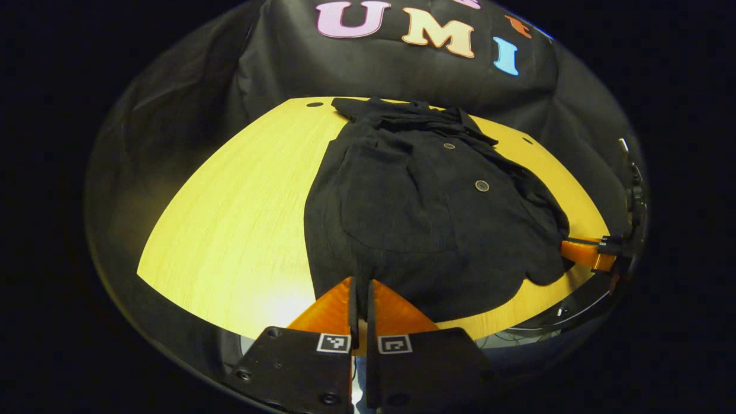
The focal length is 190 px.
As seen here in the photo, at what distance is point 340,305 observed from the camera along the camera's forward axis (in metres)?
0.094

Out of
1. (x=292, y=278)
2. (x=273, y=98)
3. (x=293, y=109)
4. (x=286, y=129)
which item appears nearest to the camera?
(x=292, y=278)

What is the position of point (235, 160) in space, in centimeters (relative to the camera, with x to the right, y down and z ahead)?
(-21.2, -8.5, 23.7)

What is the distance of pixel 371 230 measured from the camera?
161 mm

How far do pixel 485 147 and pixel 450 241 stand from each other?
25.9 centimetres

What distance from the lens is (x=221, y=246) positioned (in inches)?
5.45

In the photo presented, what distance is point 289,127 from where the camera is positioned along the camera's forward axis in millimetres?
329

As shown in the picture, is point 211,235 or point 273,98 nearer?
point 211,235

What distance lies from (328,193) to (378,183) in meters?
0.054

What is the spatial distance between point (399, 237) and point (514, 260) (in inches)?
5.10

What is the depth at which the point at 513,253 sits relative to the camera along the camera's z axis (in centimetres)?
14.9

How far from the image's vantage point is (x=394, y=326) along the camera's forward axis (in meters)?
0.075

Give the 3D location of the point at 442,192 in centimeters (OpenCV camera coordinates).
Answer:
(8.3, -1.8, 19.8)

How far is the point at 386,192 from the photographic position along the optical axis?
195mm

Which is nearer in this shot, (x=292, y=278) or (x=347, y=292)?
(x=347, y=292)

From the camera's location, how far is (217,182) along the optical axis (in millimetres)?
199

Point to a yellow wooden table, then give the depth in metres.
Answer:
(235,216), 0.165 metres

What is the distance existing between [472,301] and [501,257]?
6.2 cm
